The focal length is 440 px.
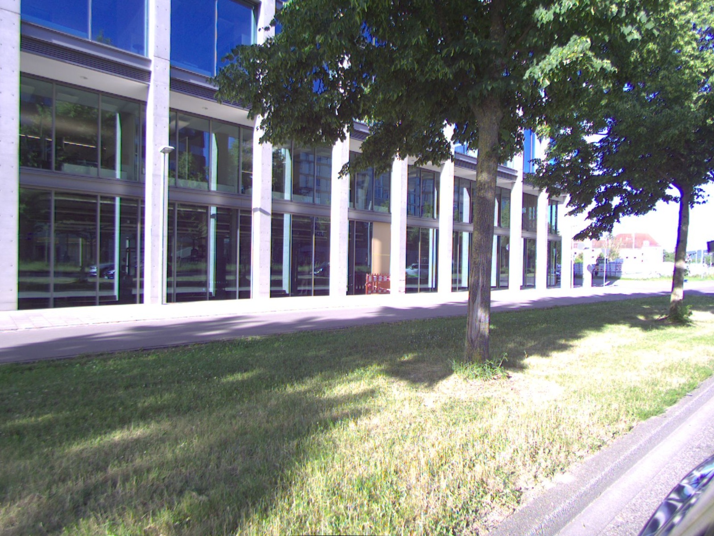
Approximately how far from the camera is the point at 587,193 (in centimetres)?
1320

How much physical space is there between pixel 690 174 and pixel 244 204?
46.8 feet

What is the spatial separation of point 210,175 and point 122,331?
356 inches

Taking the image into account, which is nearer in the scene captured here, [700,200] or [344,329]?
[344,329]

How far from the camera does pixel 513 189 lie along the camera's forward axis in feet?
94.0

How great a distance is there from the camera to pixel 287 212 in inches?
819

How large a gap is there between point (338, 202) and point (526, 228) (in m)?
20.0

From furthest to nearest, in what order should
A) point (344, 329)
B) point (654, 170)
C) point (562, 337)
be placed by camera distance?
point (654, 170) → point (344, 329) → point (562, 337)

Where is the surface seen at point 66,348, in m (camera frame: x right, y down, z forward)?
(-4.78, 1.27, 7.09)

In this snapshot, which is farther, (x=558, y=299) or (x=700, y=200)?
(x=558, y=299)

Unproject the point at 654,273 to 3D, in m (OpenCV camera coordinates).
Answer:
(32.65, 0.53, 50.29)

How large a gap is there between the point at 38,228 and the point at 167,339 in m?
8.00

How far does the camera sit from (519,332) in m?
9.56

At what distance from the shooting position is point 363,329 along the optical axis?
991 centimetres

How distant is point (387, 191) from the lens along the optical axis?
25.2 m

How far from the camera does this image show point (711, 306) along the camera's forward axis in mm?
16842

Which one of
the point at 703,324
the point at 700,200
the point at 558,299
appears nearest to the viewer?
the point at 703,324

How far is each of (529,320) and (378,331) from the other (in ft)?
14.6

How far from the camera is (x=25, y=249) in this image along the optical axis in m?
12.6

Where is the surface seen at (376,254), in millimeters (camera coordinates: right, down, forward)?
(989, -640, 22554)

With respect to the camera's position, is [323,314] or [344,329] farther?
[323,314]

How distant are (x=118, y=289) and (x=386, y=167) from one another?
39.3ft

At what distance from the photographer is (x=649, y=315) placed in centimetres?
1425
